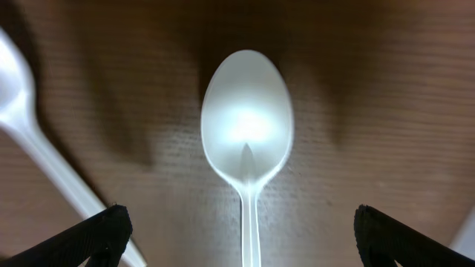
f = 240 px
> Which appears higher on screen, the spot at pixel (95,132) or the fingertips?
the spot at pixel (95,132)
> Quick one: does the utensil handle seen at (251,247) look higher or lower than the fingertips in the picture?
lower
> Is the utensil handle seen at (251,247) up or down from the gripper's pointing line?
down
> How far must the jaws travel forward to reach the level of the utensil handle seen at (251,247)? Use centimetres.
2.8 cm
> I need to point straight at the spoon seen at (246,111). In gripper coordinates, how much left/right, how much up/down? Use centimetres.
right by 0.4 cm, up by 3.9 cm
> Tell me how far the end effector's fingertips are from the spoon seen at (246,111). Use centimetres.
4.3 cm
